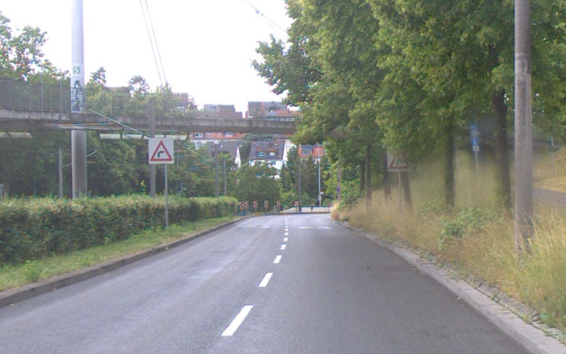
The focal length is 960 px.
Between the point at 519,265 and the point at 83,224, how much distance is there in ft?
52.1

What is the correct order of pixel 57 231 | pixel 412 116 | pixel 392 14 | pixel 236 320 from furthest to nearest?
pixel 412 116 → pixel 57 231 → pixel 392 14 → pixel 236 320

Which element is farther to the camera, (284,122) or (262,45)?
(284,122)

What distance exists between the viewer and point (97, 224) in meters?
28.3

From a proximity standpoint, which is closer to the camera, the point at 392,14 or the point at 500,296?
the point at 500,296

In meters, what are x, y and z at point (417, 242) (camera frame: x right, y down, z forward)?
(3.65, 1.69, 26.08)

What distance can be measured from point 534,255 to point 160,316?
16.3ft

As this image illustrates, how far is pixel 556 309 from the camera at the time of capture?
35.0 feet

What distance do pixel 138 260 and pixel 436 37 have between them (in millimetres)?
8843

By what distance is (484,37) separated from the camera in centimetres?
1726

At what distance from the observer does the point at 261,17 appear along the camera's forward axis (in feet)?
174

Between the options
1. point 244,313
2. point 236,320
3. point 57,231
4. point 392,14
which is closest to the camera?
point 236,320

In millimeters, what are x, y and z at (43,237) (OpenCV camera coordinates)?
(-5618, 1377, 23466)

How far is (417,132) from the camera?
3027cm

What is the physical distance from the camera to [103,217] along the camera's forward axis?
2908 cm

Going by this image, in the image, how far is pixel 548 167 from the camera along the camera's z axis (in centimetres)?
5523

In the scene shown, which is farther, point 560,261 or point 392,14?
point 392,14

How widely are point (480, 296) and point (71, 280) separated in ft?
23.7

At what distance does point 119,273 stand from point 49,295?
14.2ft

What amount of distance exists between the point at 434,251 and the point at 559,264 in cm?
991

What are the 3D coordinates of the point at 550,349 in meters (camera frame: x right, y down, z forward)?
(2.54, 1.57, 8.96)

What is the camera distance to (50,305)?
1371cm

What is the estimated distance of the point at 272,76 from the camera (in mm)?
44188
